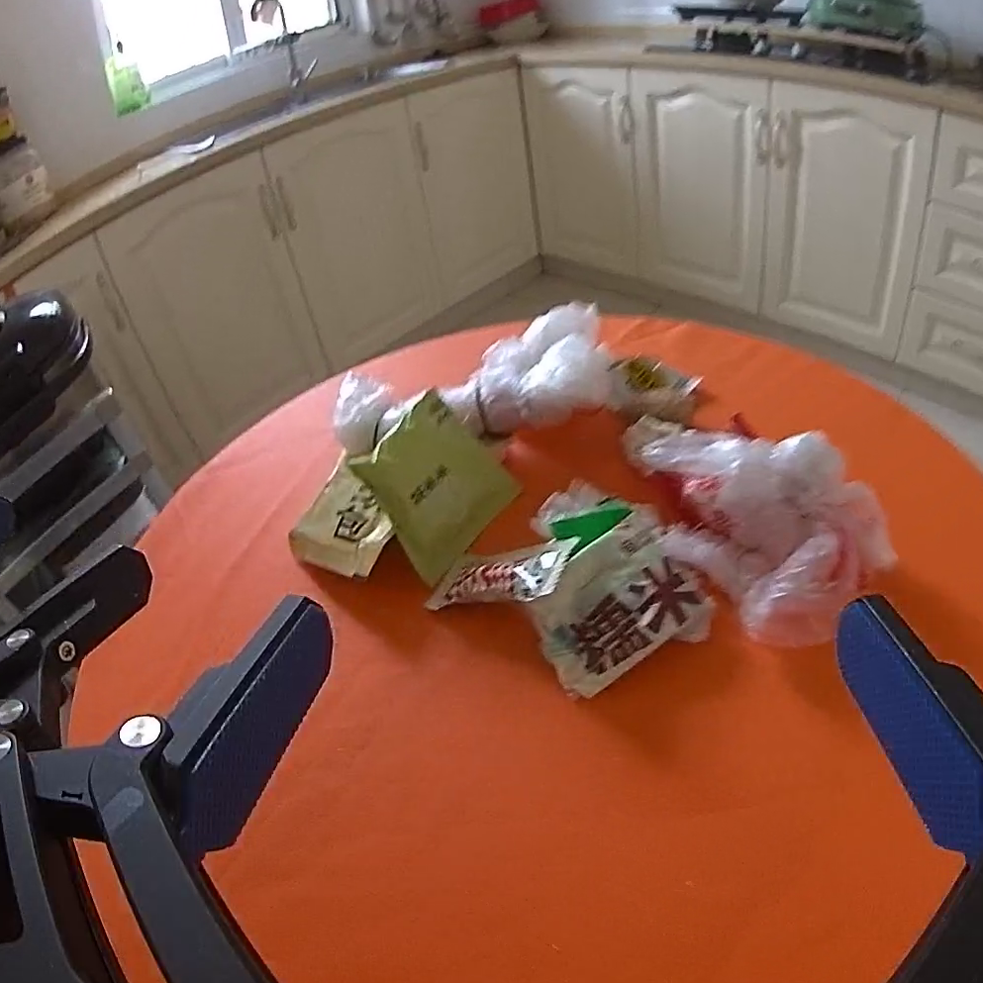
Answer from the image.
- check: width of the green packet at (436, 480) < 6 centimeters? Return JSON.
- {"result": false}
